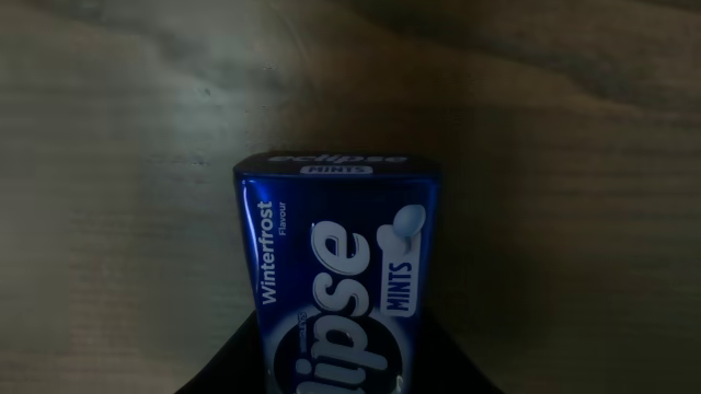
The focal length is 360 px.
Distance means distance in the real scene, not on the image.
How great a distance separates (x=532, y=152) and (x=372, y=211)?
0.05 meters

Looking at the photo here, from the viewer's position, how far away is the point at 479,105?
0.08 meters

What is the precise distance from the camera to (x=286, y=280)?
0.227 feet

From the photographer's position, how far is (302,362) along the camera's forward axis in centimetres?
7.0

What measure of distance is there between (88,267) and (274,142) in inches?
2.42

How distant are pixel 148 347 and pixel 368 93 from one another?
9.3 centimetres

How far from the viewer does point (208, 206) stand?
90mm

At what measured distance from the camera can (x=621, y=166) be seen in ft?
0.28

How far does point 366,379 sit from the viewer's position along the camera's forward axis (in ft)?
0.24

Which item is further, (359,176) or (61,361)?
(61,361)

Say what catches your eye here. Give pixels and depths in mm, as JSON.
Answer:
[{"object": "blue mint box", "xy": [341, 275], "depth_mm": 68}]

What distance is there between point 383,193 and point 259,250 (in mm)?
25

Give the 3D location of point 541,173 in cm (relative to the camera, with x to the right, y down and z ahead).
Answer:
(4.7, -0.7, 8.7)

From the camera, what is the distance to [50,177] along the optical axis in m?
0.09

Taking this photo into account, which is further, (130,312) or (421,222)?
(130,312)

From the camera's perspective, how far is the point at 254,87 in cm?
8.1

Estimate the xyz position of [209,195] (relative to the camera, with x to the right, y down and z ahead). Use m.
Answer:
(-0.034, -0.001, 0.089)
